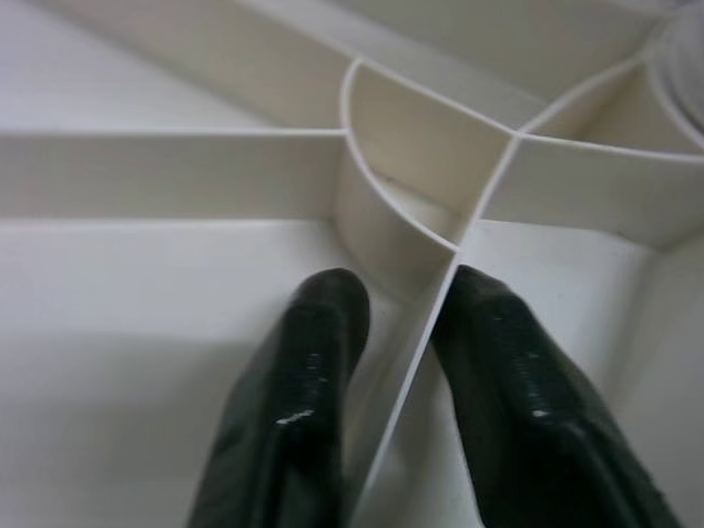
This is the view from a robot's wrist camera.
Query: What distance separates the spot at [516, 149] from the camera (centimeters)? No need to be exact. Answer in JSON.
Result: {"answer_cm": 10}
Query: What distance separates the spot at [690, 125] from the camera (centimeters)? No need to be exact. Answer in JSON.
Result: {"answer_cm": 11}
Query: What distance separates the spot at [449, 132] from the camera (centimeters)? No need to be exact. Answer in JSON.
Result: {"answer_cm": 11}
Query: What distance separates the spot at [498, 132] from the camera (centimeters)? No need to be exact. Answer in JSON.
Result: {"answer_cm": 10}
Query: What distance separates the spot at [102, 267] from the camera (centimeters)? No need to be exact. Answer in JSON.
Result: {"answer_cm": 11}
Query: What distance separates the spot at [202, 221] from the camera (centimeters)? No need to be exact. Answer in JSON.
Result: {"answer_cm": 12}
